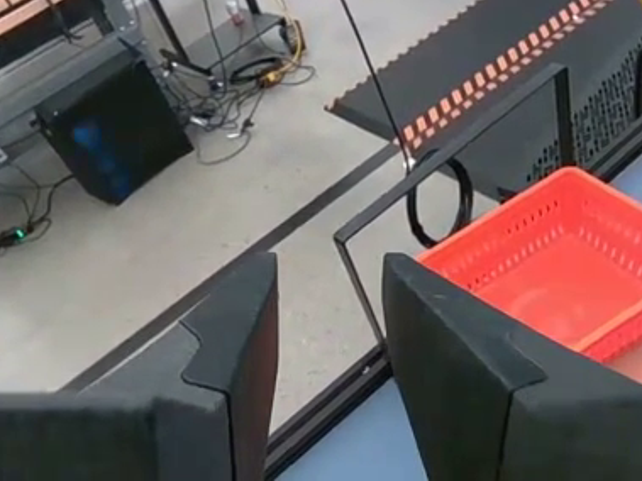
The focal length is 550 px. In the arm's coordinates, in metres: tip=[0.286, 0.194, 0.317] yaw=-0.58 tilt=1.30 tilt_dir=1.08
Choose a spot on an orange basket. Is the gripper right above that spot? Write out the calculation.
Orange basket: at (573, 258)
Where the gripper would land: below the image
Offset right in the image: about 0.125 m
Offset up in the image: about 0.205 m
Image right, in the arm's axes = (cos(yaw), sin(yaw)) = (cos(-0.58), sin(-0.58)) = (0.836, -0.548)
Image up, in the arm's axes = (-sin(yaw), cos(yaw)) = (0.548, 0.836)
Move = offset right * image right + offset up * image up = 0.125 * (0.836, -0.548) + 0.205 * (0.548, 0.836) = (0.217, 0.103) m
New position = tip + move = (0.286, 0.194) + (0.217, 0.103) = (0.503, 0.297) m
Distance to move = sqrt(0.217^2 + 0.103^2) = 0.240 m
Lined up (within 0.02 m)? 0.240 >= 0.02, so no
